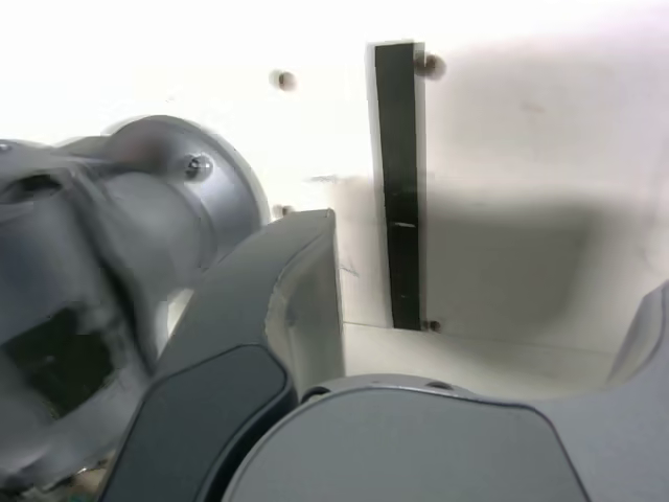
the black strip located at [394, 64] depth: 165 millimetres
